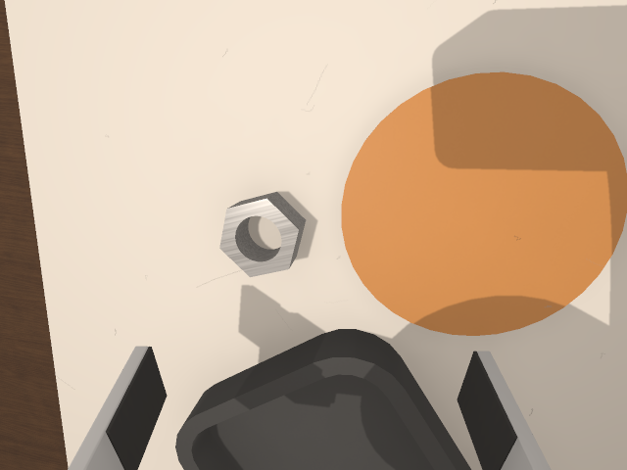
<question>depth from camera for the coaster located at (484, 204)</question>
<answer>11.8 centimetres</answer>
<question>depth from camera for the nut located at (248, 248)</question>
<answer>13.3 centimetres</answer>
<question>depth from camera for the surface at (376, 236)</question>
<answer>12.7 centimetres</answer>
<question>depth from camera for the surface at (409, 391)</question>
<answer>12.9 centimetres</answer>
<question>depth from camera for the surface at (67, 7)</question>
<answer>12.5 centimetres</answer>
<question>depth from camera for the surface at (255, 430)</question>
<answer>16.2 centimetres</answer>
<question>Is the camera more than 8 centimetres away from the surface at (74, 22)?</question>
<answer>yes</answer>
